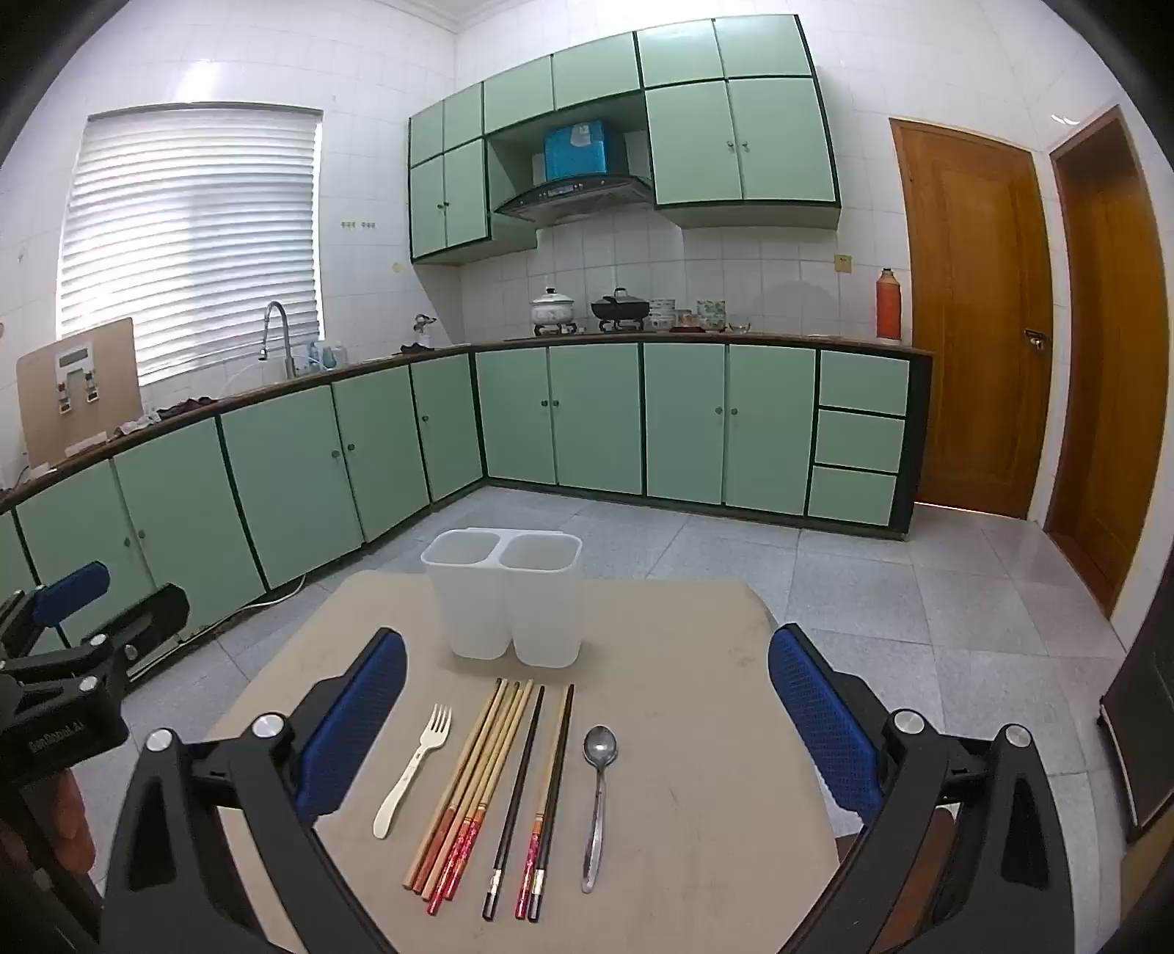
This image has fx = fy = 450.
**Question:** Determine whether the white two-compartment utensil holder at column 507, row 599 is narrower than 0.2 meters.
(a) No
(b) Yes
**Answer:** (b)

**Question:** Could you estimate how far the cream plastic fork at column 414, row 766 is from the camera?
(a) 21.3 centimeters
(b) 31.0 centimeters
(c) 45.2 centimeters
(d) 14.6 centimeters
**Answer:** (b)

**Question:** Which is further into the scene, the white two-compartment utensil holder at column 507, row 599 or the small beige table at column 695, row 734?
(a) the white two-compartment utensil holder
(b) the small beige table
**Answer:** (a)

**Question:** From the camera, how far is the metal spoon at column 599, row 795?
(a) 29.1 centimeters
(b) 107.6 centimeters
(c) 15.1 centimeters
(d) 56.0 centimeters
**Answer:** (a)

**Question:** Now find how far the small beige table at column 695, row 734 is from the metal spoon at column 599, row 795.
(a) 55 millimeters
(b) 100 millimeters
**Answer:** (b)

